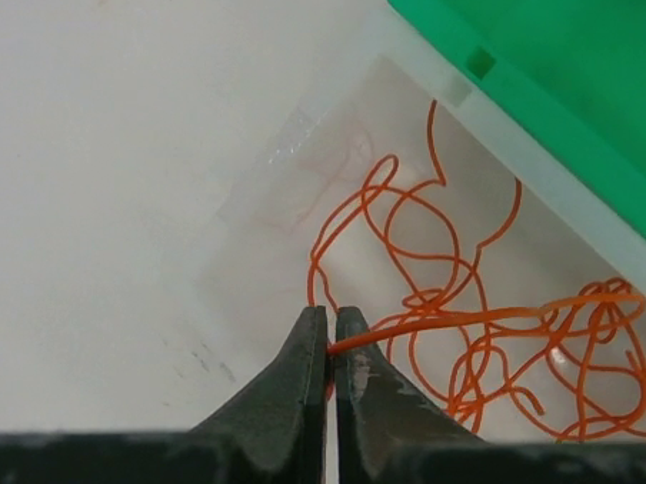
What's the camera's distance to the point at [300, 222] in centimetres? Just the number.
28

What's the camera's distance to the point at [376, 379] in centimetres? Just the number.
10

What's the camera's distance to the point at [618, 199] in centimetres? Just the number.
16

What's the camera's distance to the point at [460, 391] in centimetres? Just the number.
25

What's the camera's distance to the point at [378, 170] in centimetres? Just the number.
26

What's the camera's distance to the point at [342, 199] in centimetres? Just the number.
27

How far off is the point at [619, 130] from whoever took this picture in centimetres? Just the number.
22

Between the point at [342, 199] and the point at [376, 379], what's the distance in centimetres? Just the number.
18

